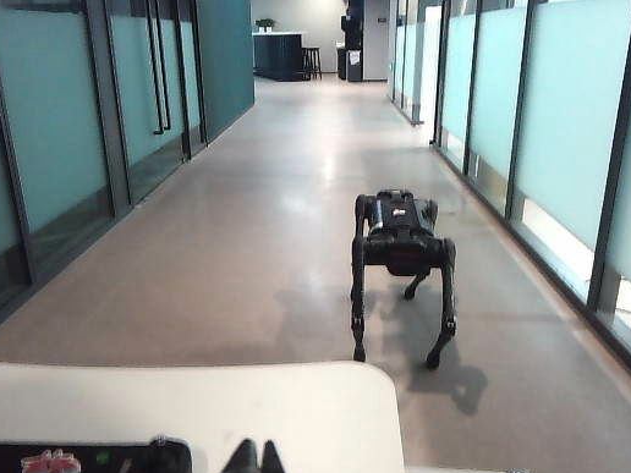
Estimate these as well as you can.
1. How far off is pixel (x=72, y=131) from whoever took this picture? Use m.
2.91
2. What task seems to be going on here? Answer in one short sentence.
No clear handling task is under way, but a four-legged robot is standing or walking in a hallway near a white table.
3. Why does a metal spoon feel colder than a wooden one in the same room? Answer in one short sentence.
Metal conducts heat away from your hand faster than wood does.
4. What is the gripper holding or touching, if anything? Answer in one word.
Nothing.
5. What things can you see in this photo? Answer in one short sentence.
A black four-legged robot, a white tabletop, a dark object with a reddish sticker, glass-panelled walls, and a counter with stools in the background.
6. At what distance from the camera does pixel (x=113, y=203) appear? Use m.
3.46
